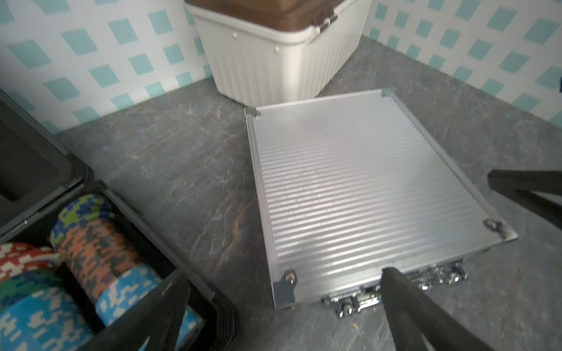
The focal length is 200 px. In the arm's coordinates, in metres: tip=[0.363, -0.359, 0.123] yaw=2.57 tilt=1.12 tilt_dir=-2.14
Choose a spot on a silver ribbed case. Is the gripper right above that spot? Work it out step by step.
Silver ribbed case: pixel (367, 199)
Where the gripper would land: (284, 297)
Error right in the image ≈ 0.079 m
Error up in the image ≈ 0.075 m
Image right, in the arm's axes = (cos(yaw), sin(yaw)) = (cos(2.57), sin(2.57)) = (-0.841, 0.541)
Image up, in the arm's axes = (-sin(yaw), cos(yaw)) = (-0.541, -0.841)
Move = error right * image right + error up * image up = 0.079 * (-0.841, 0.541) + 0.075 * (-0.541, -0.841) = (-0.107, -0.020) m
Target = tip + move = (0.363, -0.359) + (-0.107, -0.020) = (0.256, -0.379) m
Length of the move = sqrt((-0.107)^2 + (-0.020)^2) = 0.109 m
Lined up (within 0.02 m)? 0.109 >= 0.02, so no
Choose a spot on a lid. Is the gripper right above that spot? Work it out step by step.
Lid: pixel (284, 15)
Where the gripper would land: (284, 297)
Error right in the image ≈ 0.002 m
Error up in the image ≈ 0.224 m
Image right, in the arm's axes = (cos(yaw), sin(yaw)) = (cos(2.57), sin(2.57)) = (-0.841, 0.541)
Image up, in the arm's axes = (-sin(yaw), cos(yaw)) = (-0.541, -0.841)
Move = error right * image right + error up * image up = 0.002 * (-0.841, 0.541) + 0.224 * (-0.541, -0.841) = (-0.123, -0.187) m
Target = tip + move = (0.363, -0.359) + (-0.123, -0.187) = (0.240, -0.546) m
Length of the move = sqrt((-0.123)^2 + (-0.187)^2) = 0.224 m
Lined up (within 0.02 m)? 0.224 >= 0.02, so no
